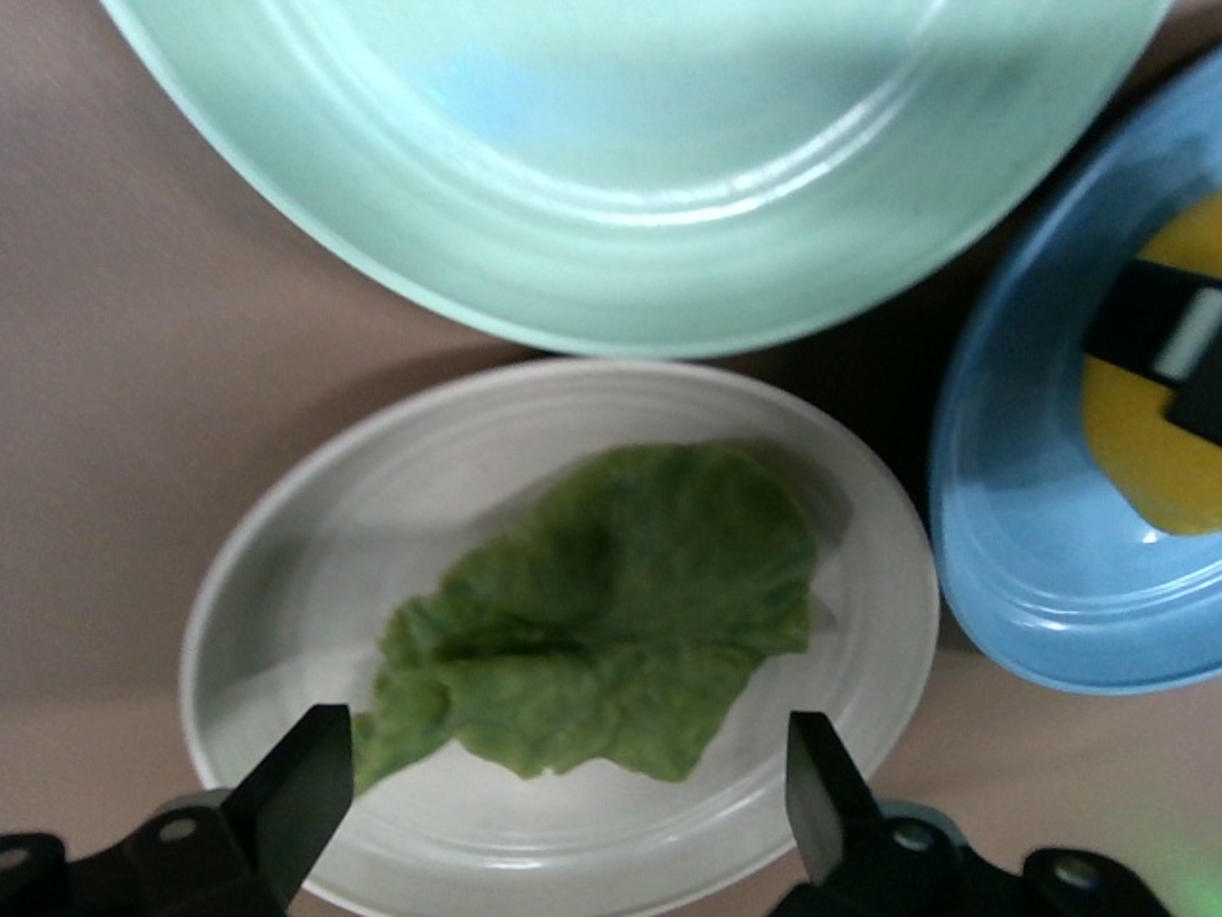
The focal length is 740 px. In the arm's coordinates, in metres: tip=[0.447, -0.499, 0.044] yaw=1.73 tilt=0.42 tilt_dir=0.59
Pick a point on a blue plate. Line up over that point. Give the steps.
Blue plate: at (1089, 600)
Going straight down, the gripper lands at: (552, 644)
Offset right in the image ≈ 0.175 m
Offset up in the image ≈ -0.020 m, after correcting for the viewing angle (in raw pixels, the point is above the landing spot)
Image right, in the arm's axes = (cos(yaw), sin(yaw)) = (cos(1.73), sin(1.73)) = (-0.159, 0.987)
Image up, in the arm's axes = (-sin(yaw), cos(yaw)) = (-0.987, -0.159)
Move = offset right × image right + offset up × image up = 0.175 × (-0.159, 0.987) + (-0.020) × (-0.987, -0.159) = (-0.008, 0.176) m
New position = tip + move = (0.447, -0.499) + (-0.008, 0.176) = (0.439, -0.323) m
Length of the move = √((-0.008)² + 0.176²) = 0.176 m
Lined up before moving (within 0.02 m)? 0.176 ≥ 0.02, so no
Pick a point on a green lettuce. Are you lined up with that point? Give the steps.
Green lettuce: at (604, 631)
Going straight down, the gripper lands at: (552, 644)
Offset right in the image ≈ 0.014 m
Offset up in the image ≈ 0.000 m
Image right, in the arm's axes = (cos(yaw), sin(yaw)) = (cos(1.73), sin(1.73)) = (-0.159, 0.987)
Image up, in the arm's axes = (-sin(yaw), cos(yaw)) = (-0.987, -0.159)
Move = offset right × image right + offset up × image up = 0.014 × (-0.159, 0.987) + 0.000 × (-0.987, -0.159) = (-0.002, 0.014) m
New position = tip + move = (0.447, -0.499) + (-0.002, 0.014) = (0.445, -0.485) m
Length of the move = √((-0.002)² + 0.014²) = 0.014 m
Lined up (within 0.02 m)? 0.014 < 0.02, so yes
